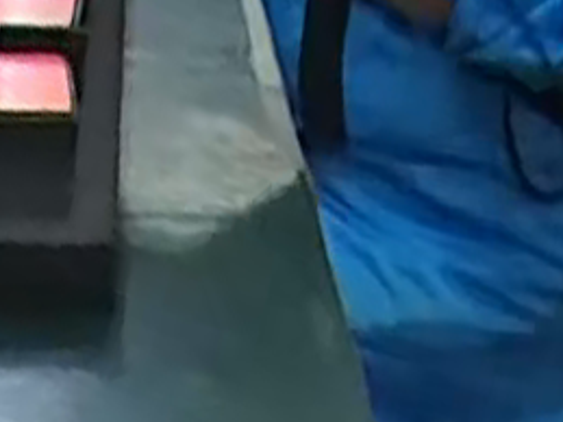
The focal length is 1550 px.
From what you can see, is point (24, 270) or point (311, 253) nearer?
point (24, 270)

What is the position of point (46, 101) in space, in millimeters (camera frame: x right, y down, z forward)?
(-128, -60, 839)

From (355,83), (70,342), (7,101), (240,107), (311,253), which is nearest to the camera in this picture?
(70,342)

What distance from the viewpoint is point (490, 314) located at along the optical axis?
1.07m

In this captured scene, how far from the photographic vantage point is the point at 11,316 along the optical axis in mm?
638

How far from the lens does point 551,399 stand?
112.9 centimetres

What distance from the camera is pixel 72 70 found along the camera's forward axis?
2.852 ft

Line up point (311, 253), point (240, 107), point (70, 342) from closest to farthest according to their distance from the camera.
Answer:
point (70, 342)
point (311, 253)
point (240, 107)

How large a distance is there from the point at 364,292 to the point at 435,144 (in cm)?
11.4

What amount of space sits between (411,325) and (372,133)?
0.480 feet

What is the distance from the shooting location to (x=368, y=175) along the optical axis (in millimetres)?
1152

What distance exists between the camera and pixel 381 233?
1.12 metres

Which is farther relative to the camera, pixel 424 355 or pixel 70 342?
pixel 424 355

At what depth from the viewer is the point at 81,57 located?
34.42 inches

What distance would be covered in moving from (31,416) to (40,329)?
0.06 metres

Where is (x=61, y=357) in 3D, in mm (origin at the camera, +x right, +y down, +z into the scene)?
(-90, 60, 628)

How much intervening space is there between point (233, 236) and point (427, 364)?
39.4cm

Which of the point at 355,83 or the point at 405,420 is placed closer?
the point at 405,420

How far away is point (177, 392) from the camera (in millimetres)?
607

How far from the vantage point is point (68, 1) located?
3.339 feet

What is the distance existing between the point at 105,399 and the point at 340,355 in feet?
0.40

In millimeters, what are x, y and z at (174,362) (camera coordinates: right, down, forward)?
(-43, 60, 618)

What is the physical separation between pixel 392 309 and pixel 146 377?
1.611 ft
